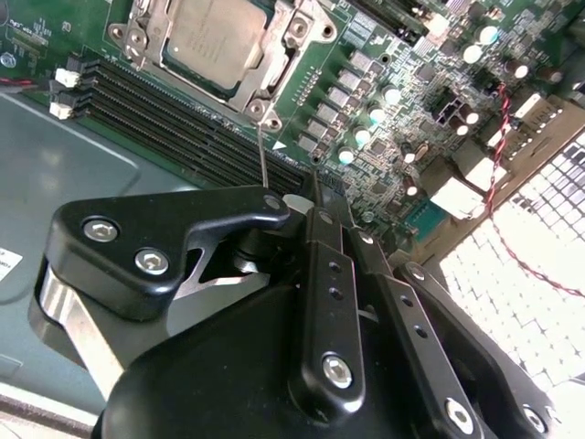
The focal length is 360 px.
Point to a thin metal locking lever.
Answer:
(262,160)

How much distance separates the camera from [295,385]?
0.207 feet

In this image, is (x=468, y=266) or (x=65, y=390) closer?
(x=65, y=390)

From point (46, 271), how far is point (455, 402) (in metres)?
0.086

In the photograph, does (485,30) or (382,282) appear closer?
(382,282)

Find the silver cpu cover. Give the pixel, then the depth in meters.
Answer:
(285, 57), 0.181 meters

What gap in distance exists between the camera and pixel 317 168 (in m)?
0.220

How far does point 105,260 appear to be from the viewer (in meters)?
0.069

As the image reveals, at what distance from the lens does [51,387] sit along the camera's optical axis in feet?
0.370

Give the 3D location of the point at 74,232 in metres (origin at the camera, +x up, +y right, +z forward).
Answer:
(-0.003, -0.043, 0.071)

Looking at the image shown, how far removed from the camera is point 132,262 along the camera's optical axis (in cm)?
7.1

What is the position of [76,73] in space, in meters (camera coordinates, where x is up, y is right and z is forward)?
(0.075, -0.112, 0.186)

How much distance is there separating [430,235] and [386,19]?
123mm

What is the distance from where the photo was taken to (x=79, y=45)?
7.60 inches

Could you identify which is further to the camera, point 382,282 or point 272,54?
point 272,54

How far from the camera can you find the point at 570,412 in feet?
0.371

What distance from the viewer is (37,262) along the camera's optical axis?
0.146 metres

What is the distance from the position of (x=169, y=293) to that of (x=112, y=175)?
0.534 feet

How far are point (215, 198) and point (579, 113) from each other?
0.168 m
